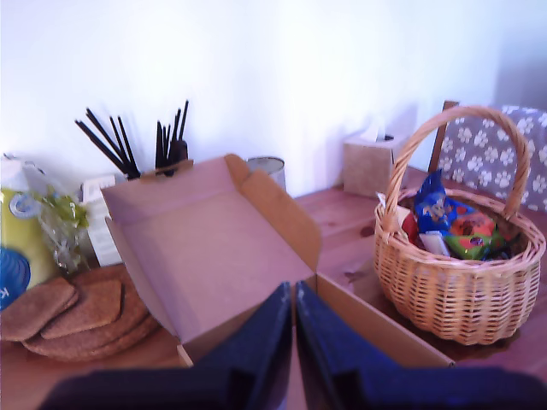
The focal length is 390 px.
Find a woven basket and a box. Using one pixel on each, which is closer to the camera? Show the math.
Woven basket: pixel (470, 302), depth ≈ 41.5 cm
Box: pixel (369, 160), depth ≈ 81.8 cm
Depths: 41.5 < 81.8
Closer: woven basket
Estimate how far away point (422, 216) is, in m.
0.505
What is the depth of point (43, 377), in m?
0.476
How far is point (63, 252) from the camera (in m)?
0.579
